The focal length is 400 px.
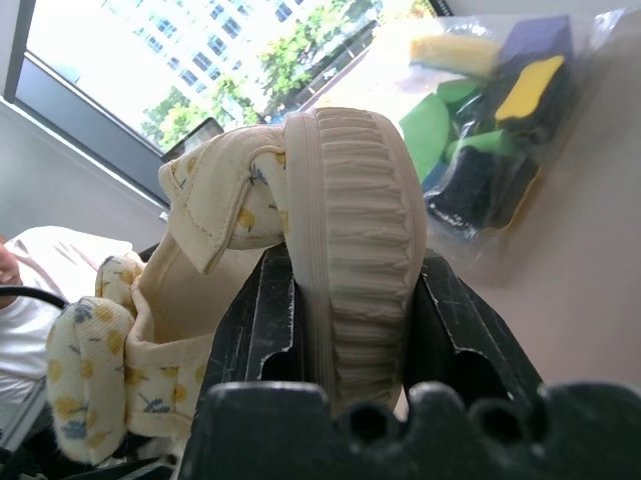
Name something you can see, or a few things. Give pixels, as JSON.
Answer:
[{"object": "window", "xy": [180, 60]}]

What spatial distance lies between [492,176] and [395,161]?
9.86 inches

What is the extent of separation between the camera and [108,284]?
5.50 inches

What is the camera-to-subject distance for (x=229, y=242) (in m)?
0.090

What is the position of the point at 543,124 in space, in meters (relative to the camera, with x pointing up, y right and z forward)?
(0.089, 0.177, 0.304)

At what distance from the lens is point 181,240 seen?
0.325 feet

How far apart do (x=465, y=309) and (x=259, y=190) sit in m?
0.047

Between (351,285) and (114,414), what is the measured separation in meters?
0.094

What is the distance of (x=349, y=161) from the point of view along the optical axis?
0.242 feet

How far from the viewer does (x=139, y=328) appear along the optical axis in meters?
0.120

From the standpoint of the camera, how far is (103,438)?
0.117 meters

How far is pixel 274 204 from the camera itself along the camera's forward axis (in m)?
0.085

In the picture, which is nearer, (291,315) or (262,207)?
(291,315)

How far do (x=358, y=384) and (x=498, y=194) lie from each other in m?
0.259

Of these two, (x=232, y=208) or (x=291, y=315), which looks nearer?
(x=291, y=315)

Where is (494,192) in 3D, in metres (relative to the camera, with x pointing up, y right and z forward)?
(0.035, 0.133, 0.292)

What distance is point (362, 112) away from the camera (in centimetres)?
8.4
